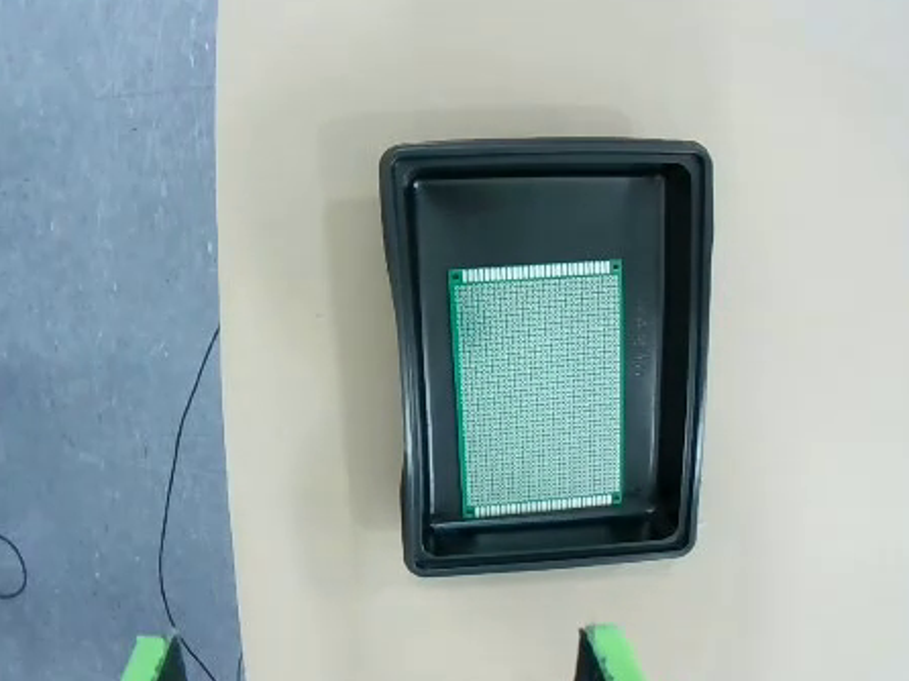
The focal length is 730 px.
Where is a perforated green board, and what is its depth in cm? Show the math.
Location: (537, 327)
Edges: (534, 266), (548, 511)
Size in the image = √((548 − 534)² + (511 − 266)²) = 245 px
Physical size ≈ 11.8 cm
Depth = focal length × physical size ÷ size in the image = 730 × 11.8 ÷ 245 = 35.2 cm
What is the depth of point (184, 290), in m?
1.202
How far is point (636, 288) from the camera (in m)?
0.318
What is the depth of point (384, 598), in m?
0.367
